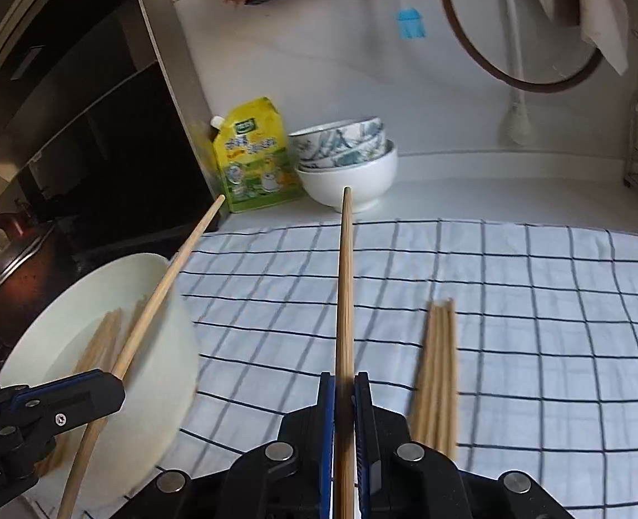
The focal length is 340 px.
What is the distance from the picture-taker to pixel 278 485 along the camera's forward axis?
0.215 ft

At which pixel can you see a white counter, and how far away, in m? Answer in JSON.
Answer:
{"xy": [535, 194], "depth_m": 0.395}

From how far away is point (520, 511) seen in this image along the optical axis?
0.152 feet

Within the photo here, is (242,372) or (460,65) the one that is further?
(460,65)

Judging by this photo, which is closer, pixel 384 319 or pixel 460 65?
pixel 384 319

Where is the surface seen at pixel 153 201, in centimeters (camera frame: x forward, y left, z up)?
(56.4, 29.9, 11.2)

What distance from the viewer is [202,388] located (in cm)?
27.4

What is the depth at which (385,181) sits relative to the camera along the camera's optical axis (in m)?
0.42

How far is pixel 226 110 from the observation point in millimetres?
520

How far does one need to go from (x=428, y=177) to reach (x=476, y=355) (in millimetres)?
332

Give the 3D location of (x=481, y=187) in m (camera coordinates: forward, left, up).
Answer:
(0.439, -0.226, 0.108)

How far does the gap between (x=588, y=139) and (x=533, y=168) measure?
4.27 inches

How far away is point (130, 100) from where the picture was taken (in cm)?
44.9

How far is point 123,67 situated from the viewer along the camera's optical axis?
0.41 metres

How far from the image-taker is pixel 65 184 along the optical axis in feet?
1.96

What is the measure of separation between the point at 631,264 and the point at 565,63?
0.29 m

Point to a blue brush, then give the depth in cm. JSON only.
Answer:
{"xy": [411, 21], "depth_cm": 32.4}

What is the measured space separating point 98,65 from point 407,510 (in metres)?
0.66

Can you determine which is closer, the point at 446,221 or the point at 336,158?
the point at 446,221

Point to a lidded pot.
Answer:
(6,267)
